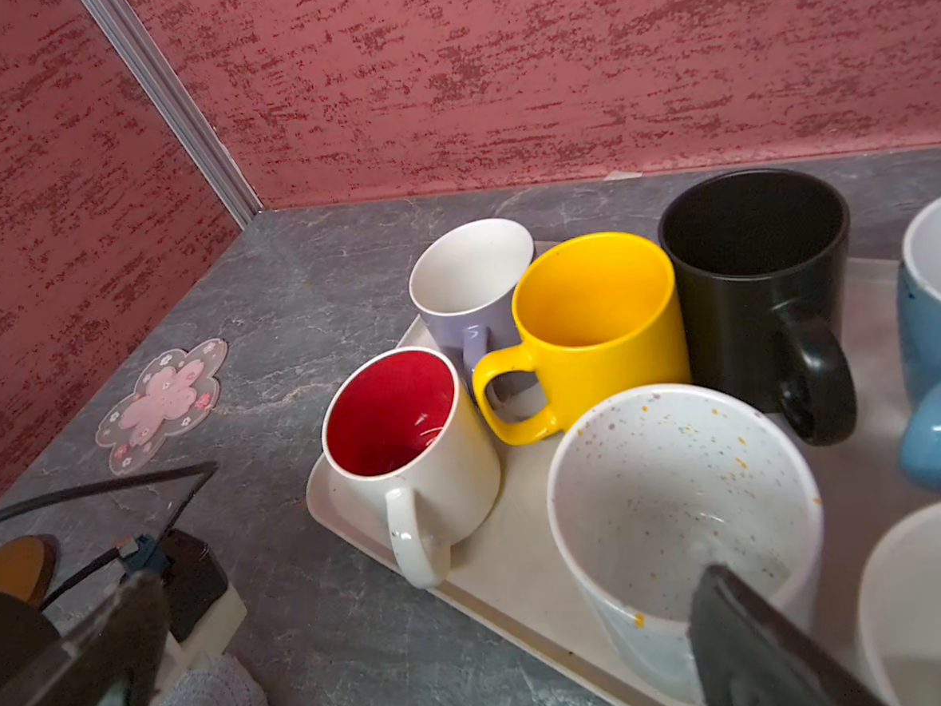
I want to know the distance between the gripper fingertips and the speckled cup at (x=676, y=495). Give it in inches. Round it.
8 in
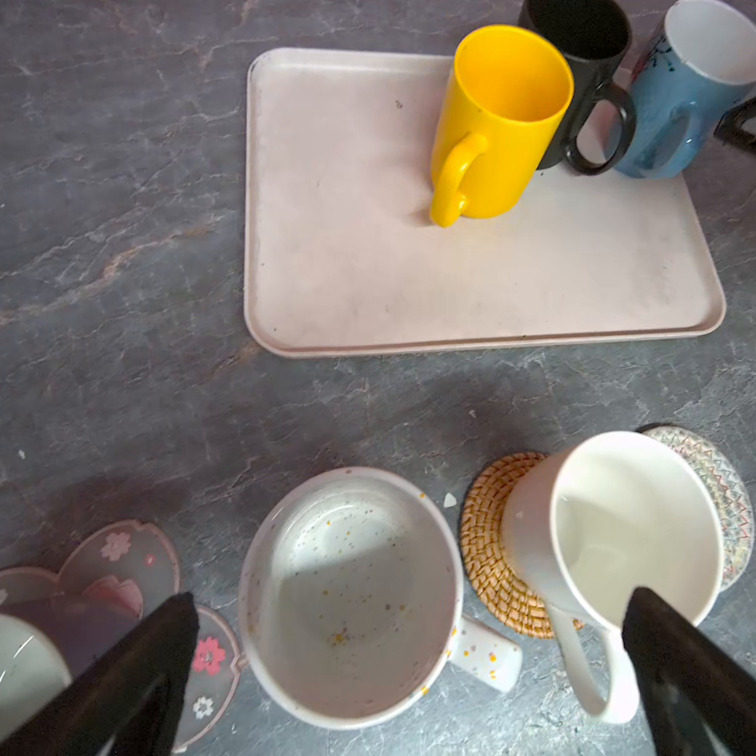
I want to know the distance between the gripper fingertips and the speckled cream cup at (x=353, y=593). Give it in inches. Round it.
7 in
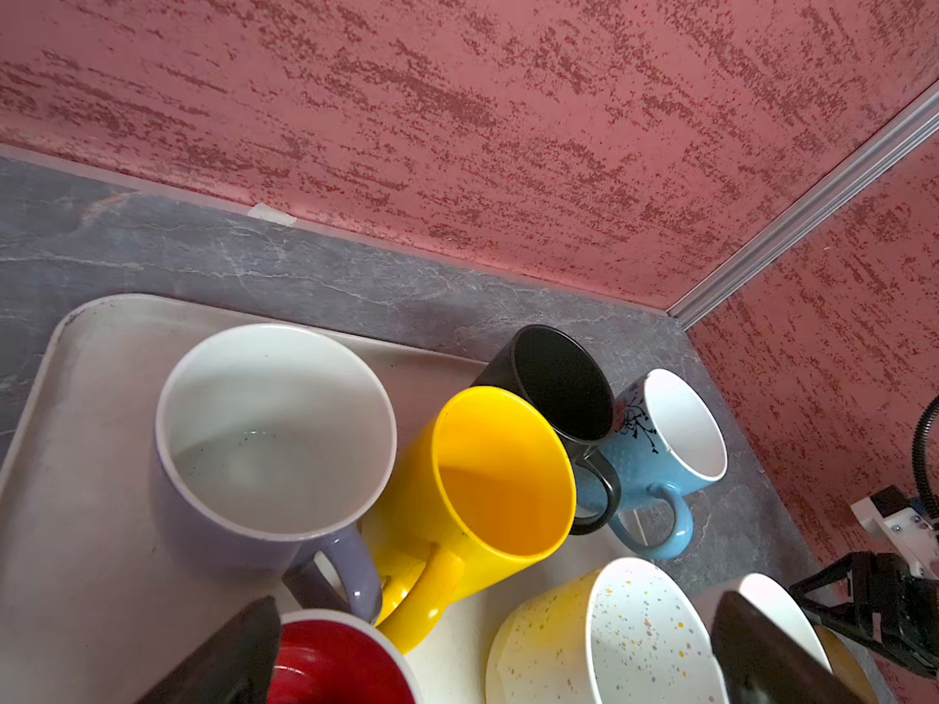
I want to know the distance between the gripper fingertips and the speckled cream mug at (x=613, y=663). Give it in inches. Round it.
8 in
